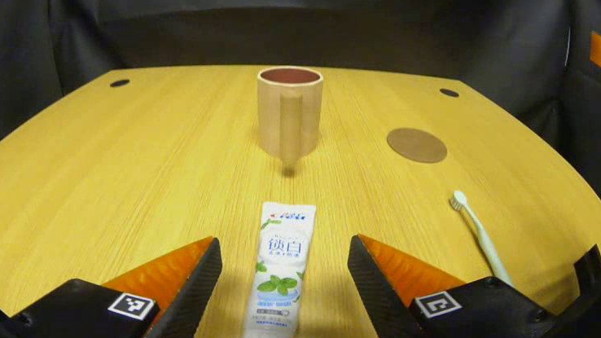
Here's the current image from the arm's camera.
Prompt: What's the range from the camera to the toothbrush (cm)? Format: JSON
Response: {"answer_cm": 20.5}

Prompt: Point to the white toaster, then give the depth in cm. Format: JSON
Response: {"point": null, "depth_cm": null}

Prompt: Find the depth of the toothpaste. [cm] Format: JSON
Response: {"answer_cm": 17.3}

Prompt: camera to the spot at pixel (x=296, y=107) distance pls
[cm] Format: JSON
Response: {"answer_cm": 23.5}

